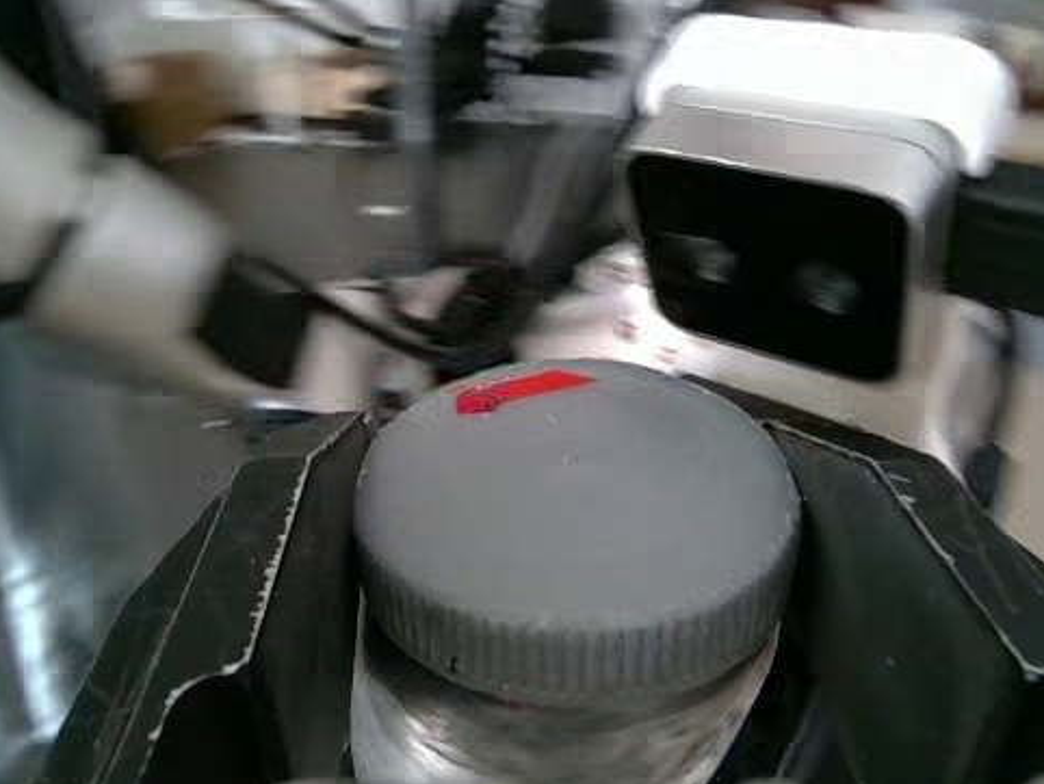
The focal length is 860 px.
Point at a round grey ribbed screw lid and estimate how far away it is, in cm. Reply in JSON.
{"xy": [583, 544], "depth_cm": 8.0}
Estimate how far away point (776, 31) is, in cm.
12.8
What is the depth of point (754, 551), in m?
0.08
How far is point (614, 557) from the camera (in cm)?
7.9
